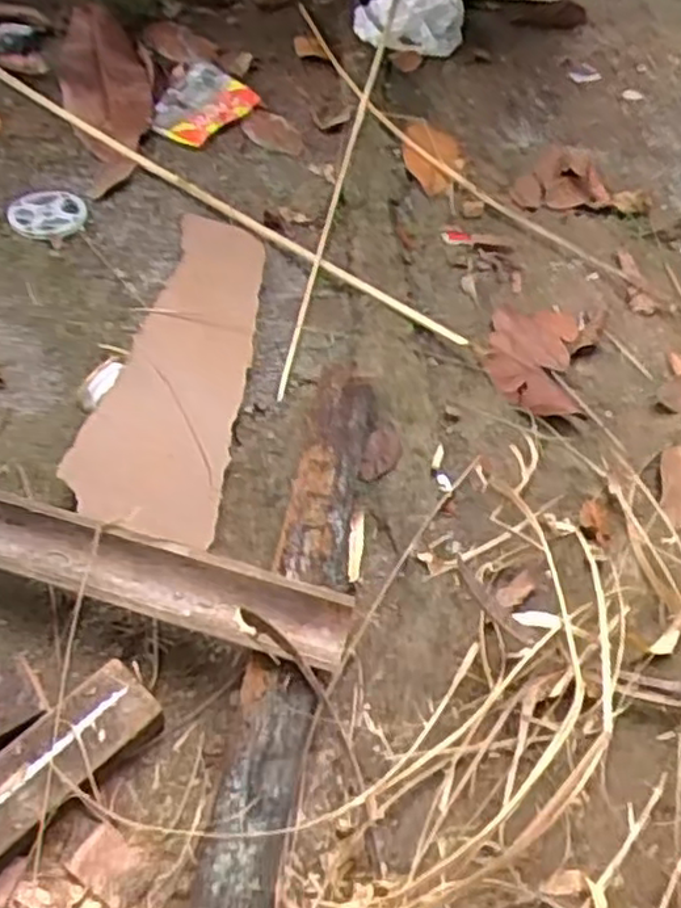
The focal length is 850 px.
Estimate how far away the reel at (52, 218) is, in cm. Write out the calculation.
Endpoints: (5, 218), (88, 212)
Physical size ≈ 10.6 cm
Size in pixels = sqrt((88 - 5)^2 + (218 - 212)^2) = 83 px
Depth = focal length * physical size / size in pixels = 850 * 10.6 / 83 = 108.6 cm
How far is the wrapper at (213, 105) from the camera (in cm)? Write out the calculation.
Endpoints: (176, 67), (250, 115)
Physical size ≈ 12.6 cm
Size in pixels = sqrt((250 - 176)^2 + (115 - 67)^2) = 88 px
Depth = focal length * physical size / size in pixels = 850 * 12.6 / 88 = 121.7 cm
